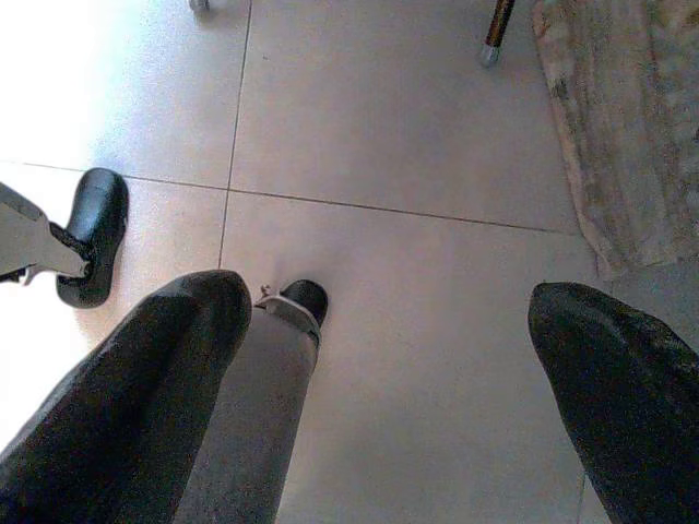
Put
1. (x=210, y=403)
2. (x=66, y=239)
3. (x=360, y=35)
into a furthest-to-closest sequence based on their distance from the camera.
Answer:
(x=360, y=35) → (x=66, y=239) → (x=210, y=403)

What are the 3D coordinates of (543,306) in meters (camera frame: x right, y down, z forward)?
(0.041, 0.011, 0.095)

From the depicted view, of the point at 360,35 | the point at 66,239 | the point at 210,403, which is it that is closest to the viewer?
the point at 210,403

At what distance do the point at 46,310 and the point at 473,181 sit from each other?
600 mm

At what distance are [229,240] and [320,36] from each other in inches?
11.65

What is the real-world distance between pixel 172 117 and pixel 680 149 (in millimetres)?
684

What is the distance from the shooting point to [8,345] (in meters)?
0.591

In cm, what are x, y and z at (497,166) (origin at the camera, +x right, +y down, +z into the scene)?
(20.0, -12.3, 59.9)

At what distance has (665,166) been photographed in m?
0.596

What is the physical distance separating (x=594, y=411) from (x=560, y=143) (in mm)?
605

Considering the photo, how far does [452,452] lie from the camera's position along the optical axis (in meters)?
0.613

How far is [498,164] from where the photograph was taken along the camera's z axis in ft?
1.964

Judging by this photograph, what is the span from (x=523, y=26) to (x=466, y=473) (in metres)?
0.616

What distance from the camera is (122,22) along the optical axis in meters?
0.580

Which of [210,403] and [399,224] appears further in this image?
[399,224]

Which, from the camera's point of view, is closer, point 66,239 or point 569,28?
point 66,239

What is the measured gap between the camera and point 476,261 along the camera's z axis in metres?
0.603

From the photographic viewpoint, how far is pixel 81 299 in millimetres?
569

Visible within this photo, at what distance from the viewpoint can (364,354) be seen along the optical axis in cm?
60.6

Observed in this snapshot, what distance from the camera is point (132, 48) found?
0.581m

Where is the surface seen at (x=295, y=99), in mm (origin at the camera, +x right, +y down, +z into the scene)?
(-72, -208, 586)

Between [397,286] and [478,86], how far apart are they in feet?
0.952
